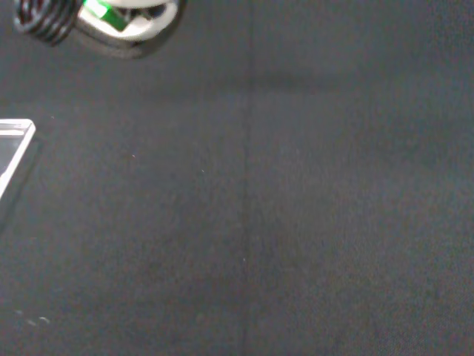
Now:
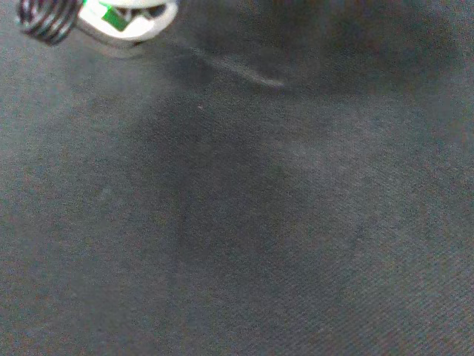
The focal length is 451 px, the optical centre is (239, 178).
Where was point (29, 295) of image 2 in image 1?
out of view
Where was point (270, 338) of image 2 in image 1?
out of view
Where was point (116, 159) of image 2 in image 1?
[205, 293]
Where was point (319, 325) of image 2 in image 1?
out of view
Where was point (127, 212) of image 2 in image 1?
[215, 325]
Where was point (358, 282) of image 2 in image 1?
out of view
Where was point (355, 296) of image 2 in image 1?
out of view
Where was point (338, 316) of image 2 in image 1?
out of view
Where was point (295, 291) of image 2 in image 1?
out of view
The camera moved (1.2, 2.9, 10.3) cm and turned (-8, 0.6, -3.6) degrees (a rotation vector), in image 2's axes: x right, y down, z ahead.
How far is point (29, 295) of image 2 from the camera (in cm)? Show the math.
In image 1: out of view, so can't triangulate
Depth by eye ≈ 10.9 cm
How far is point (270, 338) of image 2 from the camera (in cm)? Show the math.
In image 1: out of view, so can't triangulate
Depth by eye ≈ 10.1 cm
